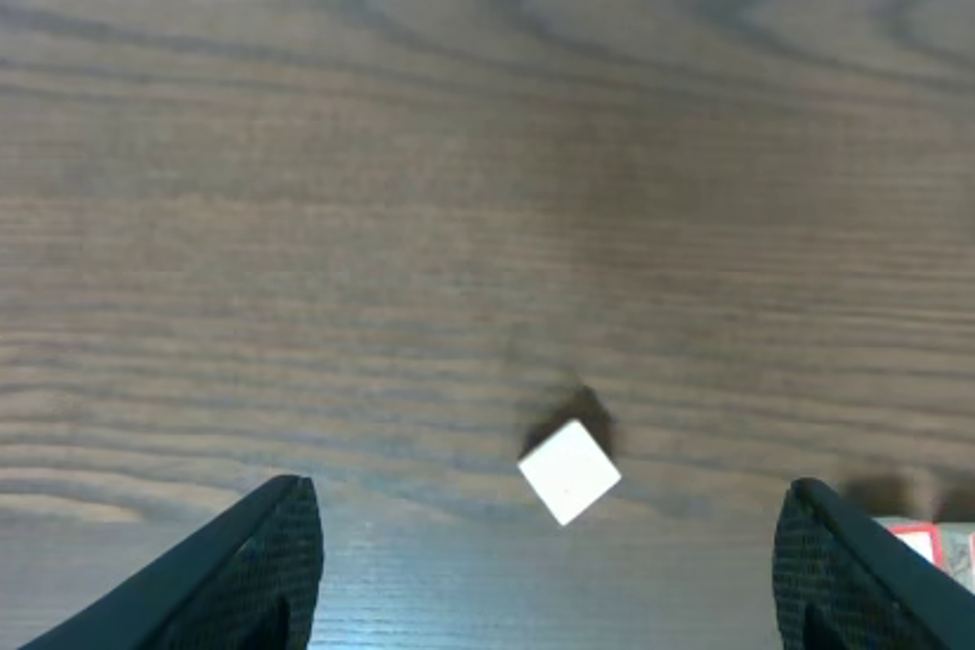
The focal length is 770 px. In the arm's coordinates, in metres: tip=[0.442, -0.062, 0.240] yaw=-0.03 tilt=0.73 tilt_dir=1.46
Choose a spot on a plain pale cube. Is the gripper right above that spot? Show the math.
Plain pale cube: pixel (570, 471)
Spot straight below the gripper: (496, 474)
Offset right in the picture: about 0.029 m
Offset up in the picture: about 0.002 m
Picture right, in the arm's axes = (cos(yaw), sin(yaw)) = (cos(-0.03), sin(-0.03)) = (1.000, -0.030)
Picture up, in the arm's axes = (-sin(yaw), cos(yaw)) = (0.030, 1.000)
Move = offset right * picture right + offset up * picture up = 0.029 * (1.000, -0.030) + 0.002 * (0.030, 1.000) = (0.029, 0.001) m
Goal = tip + move = (0.442, -0.062) + (0.029, 0.001) = (0.471, -0.061) m
Length of the move = sqrt(0.029^2 + 0.001^2) = 0.029 m
Lined up (within 0.02 m)? 0.029 >= 0.02, so no
